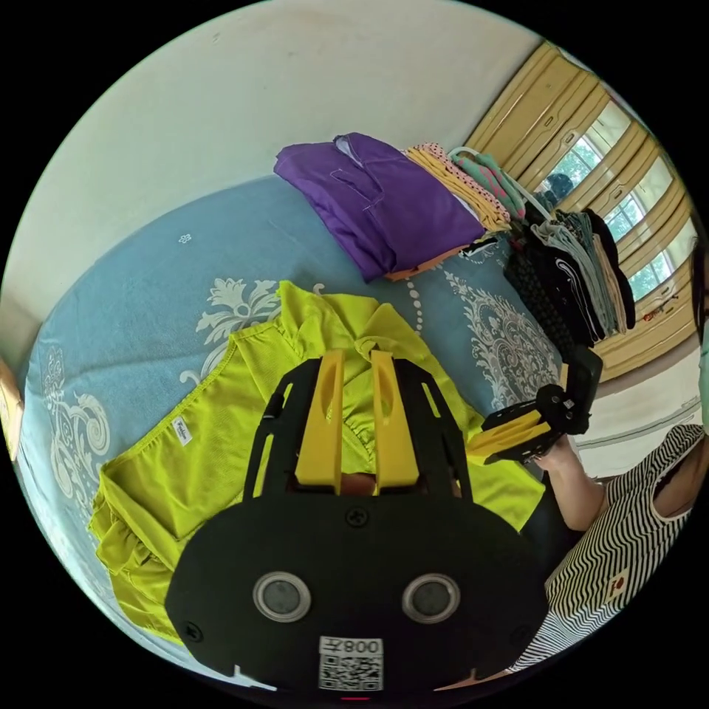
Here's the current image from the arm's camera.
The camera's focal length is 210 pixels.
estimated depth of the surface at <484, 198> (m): 0.417
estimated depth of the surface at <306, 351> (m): 0.277
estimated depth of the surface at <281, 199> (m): 0.394
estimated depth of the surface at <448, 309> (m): 0.424
